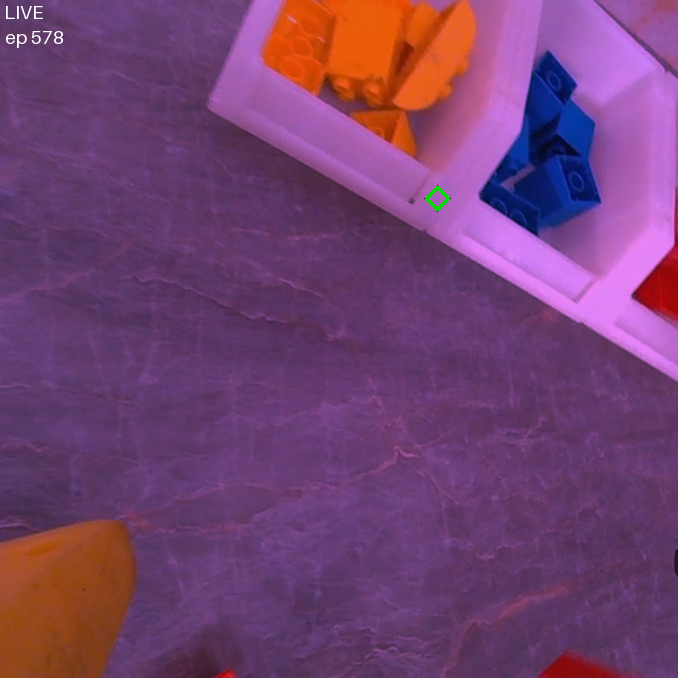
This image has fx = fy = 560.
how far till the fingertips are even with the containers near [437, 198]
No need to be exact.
22 cm
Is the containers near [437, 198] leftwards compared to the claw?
nope
